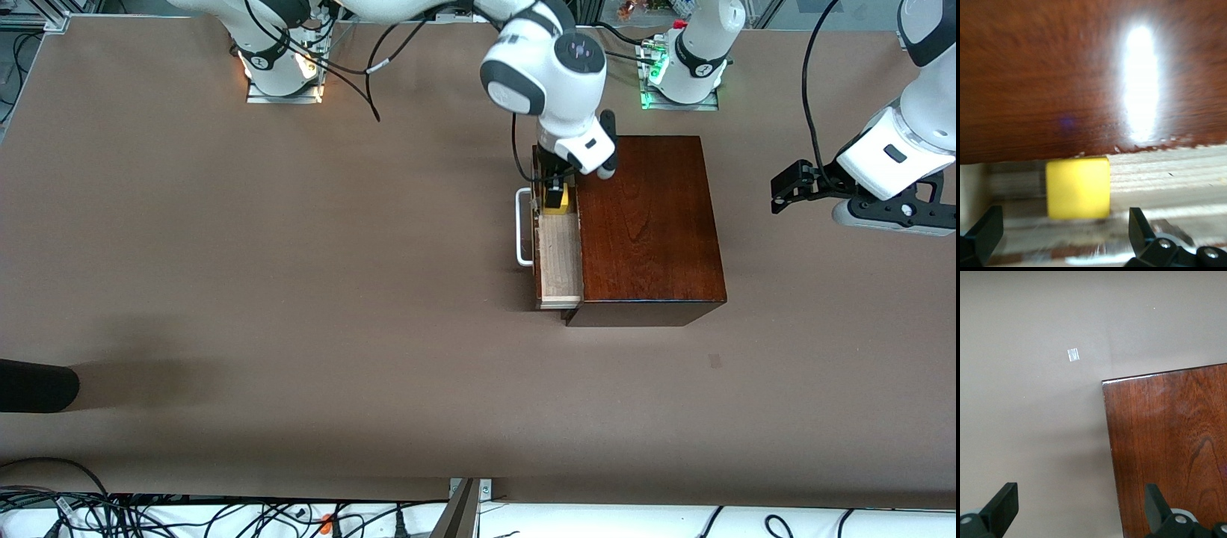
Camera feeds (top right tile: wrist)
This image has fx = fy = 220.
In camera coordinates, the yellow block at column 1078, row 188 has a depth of 0.167 meters.
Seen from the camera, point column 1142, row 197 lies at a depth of 0.207 meters.
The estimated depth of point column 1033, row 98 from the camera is 0.118 meters.
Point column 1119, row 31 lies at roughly 0.118 meters from the camera.
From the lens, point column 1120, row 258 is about 0.153 meters away.
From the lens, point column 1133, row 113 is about 0.123 meters away.
